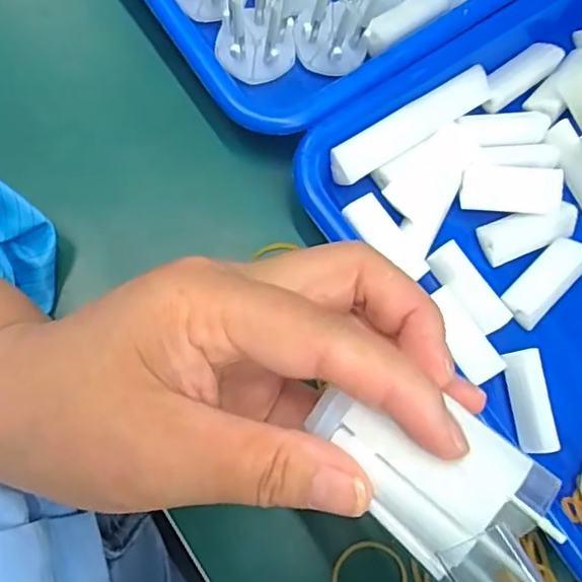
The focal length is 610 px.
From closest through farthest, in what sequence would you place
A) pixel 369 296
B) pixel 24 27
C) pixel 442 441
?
pixel 442 441 < pixel 369 296 < pixel 24 27

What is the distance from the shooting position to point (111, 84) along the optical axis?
309 mm

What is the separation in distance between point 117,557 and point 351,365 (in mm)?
217

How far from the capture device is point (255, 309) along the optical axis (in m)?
0.155

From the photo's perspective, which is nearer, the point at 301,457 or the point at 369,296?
the point at 301,457

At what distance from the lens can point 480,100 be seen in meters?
0.305

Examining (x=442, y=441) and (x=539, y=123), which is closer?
(x=442, y=441)

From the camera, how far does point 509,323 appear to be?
0.933 feet

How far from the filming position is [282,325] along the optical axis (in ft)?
0.508

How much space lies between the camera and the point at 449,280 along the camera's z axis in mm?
284

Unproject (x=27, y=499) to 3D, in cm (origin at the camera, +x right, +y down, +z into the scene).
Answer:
(-9.0, 7.1, 21.0)

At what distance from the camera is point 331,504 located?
0.165 m

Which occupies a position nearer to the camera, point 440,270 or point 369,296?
point 369,296

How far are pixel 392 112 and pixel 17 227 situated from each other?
17.6 cm

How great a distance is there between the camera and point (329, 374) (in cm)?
15.6

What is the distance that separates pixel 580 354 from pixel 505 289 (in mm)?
46

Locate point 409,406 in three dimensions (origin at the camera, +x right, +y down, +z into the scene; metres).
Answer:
(0.029, 0.028, 0.151)

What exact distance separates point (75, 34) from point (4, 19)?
0.037 metres

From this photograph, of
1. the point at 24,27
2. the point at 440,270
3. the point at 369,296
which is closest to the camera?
the point at 369,296

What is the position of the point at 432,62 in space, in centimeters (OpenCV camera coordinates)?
(6.8, -11.0, 29.4)

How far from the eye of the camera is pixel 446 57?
29.6 cm

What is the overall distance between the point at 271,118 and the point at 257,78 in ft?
0.112
